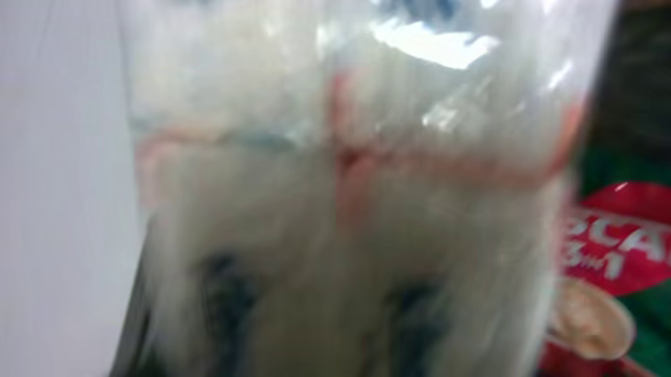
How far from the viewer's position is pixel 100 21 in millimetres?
233

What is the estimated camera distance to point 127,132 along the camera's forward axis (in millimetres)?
263

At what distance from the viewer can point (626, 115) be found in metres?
0.25

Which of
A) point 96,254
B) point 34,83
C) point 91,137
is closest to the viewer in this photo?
point 34,83

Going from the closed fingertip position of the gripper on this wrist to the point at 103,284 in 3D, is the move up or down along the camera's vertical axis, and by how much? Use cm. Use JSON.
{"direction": "down", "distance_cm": 4.6}

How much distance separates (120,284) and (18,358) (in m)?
0.08

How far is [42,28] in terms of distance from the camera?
215 mm

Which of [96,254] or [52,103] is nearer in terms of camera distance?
[52,103]

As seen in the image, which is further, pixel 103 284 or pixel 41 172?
pixel 103 284

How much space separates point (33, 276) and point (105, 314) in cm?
6.6

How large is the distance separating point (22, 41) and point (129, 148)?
8.9cm

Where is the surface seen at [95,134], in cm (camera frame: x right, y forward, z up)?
(-17.9, 25.0, 4.1)

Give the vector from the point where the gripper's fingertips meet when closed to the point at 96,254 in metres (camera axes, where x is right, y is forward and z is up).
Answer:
(-0.194, 0.179, -0.019)

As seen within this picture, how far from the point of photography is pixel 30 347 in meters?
0.26

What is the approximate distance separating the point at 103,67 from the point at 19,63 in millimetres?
44

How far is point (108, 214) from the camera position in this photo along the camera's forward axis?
0.27m

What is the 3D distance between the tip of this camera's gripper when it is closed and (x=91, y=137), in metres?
0.25

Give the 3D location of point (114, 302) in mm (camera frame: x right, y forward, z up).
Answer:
(-193, 294, -98)

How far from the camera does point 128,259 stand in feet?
0.96

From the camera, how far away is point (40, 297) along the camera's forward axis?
10.10 inches

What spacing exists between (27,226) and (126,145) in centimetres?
8.6

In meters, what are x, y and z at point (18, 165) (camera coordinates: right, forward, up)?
(-0.214, 0.227, 0.016)

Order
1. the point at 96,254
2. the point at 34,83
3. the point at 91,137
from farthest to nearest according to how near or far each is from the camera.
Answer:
the point at 96,254 → the point at 91,137 → the point at 34,83

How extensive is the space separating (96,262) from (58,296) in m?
0.04

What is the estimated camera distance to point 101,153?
0.26m
